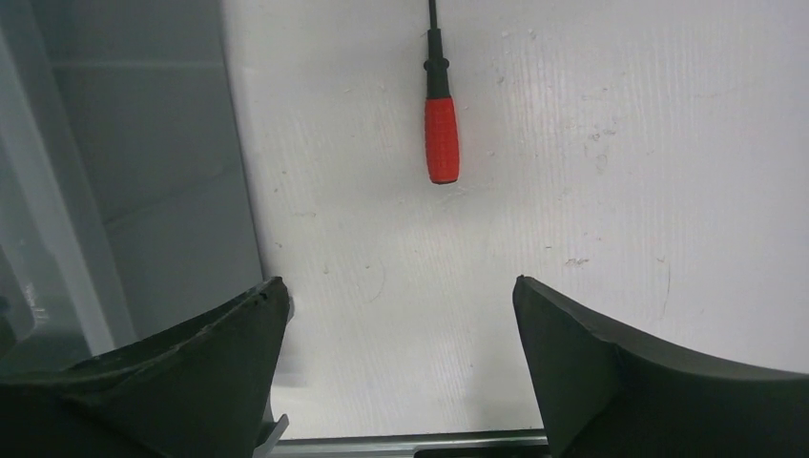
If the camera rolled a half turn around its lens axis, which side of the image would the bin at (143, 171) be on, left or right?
Right.

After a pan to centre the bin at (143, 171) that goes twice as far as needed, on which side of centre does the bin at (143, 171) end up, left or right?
Right.

